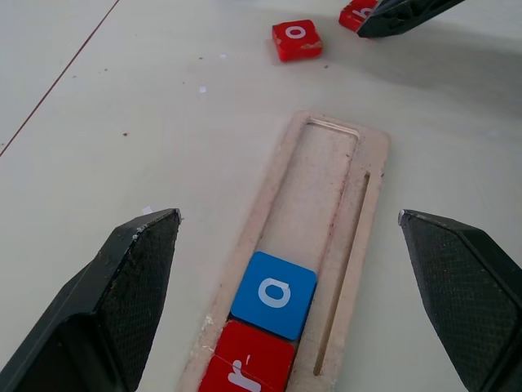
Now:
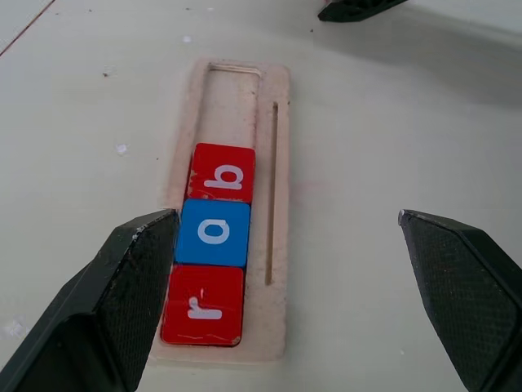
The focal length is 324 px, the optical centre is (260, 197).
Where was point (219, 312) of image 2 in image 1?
[259, 386]
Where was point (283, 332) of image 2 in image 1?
out of view
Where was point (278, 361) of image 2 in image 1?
out of view
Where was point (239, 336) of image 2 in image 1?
out of view
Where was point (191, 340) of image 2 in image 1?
out of view
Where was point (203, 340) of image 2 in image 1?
out of view
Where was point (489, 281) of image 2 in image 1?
on the gripper
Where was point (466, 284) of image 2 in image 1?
on the gripper
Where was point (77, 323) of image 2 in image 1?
on the gripper
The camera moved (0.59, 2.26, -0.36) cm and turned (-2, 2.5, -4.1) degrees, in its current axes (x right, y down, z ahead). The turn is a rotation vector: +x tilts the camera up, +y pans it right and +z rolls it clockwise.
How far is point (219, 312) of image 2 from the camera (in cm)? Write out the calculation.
In image 1: (259, 386)
Lens distortion: small
Without the rotation = (259, 386) rotated by (2, -2.5, 4.1) degrees = (232, 370)
Shift in y = 370 − 312 = 58 px
Pixels from centre = 370 − 197 = 173 px
Depth = (focal length × move down − pixels from centre × move ahead) ÷ shift = (324 × 2.26 − 173 × (-0.36)) ÷ 58 = (732.24 − (-62.28)) ÷ 58 = 794.52 ÷ 58 = 13.7 cm
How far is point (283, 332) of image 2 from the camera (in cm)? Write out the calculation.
In image 1: out of view, so can't triangulate
Depth by eye ≈ 13.1 cm
